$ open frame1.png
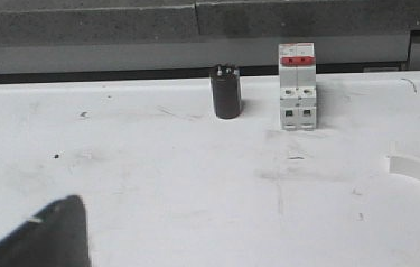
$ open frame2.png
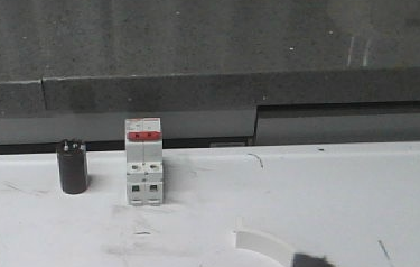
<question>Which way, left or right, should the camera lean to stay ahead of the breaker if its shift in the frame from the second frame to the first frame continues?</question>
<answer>right</answer>
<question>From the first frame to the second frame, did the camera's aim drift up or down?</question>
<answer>up</answer>
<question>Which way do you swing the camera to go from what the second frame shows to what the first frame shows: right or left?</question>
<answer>left</answer>
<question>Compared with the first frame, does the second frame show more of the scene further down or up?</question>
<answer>up</answer>
